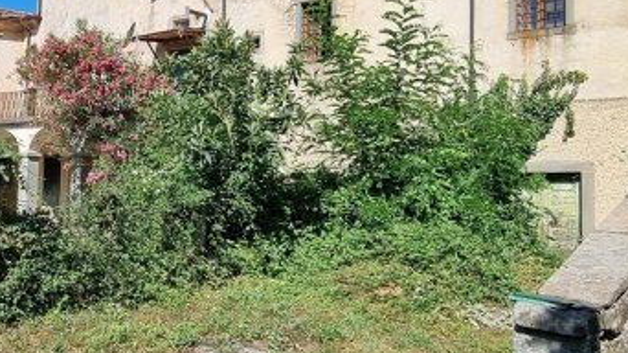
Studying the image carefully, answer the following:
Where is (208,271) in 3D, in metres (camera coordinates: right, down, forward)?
(-1.17, 1.03, 7.36)

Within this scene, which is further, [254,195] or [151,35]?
[151,35]

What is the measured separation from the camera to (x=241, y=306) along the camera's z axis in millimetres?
6447

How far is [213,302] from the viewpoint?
21.7ft

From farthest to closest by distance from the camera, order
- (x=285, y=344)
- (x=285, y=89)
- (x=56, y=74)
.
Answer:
(x=56, y=74) > (x=285, y=89) > (x=285, y=344)

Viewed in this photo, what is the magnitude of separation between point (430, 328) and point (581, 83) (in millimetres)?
6777

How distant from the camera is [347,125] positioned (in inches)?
348

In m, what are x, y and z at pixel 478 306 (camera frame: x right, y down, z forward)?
(1.40, 1.15, 6.60)

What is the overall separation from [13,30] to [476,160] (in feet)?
56.3

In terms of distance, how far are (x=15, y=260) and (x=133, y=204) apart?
1.41 meters

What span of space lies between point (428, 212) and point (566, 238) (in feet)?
14.3

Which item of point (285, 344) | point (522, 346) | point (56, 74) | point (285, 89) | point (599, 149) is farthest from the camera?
point (56, 74)

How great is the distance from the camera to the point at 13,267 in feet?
19.8

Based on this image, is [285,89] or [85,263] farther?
[285,89]

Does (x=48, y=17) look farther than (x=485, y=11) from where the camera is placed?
Yes

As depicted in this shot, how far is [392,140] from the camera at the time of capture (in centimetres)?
866

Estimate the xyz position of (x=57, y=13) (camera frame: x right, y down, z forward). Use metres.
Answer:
(-7.34, -4.69, 18.36)

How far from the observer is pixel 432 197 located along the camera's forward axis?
328 inches

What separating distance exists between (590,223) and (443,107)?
353cm

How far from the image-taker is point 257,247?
805 cm

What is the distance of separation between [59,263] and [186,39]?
10072 millimetres

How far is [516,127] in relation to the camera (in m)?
9.32

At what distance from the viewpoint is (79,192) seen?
8.04 metres
